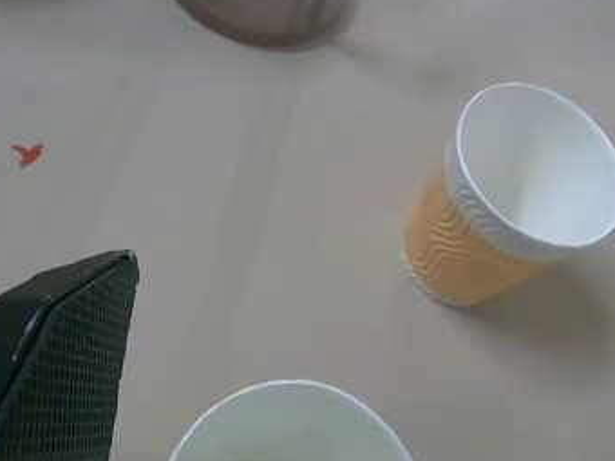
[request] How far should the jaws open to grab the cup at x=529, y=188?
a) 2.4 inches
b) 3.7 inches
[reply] b
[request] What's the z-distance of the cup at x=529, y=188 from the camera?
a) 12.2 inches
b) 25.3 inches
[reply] a
